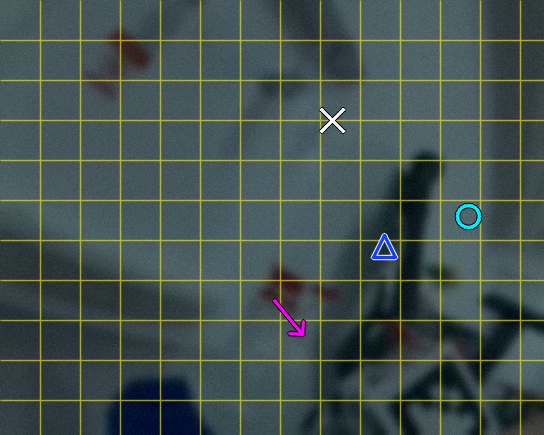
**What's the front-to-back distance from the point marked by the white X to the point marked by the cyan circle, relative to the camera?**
~157 centimeters.

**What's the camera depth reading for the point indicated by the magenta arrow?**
~40 centimeters.

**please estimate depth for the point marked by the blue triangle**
~104 centimeters.

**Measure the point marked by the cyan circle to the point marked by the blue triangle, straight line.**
~142 centimeters.

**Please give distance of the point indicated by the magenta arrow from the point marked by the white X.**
~31 centimeters.

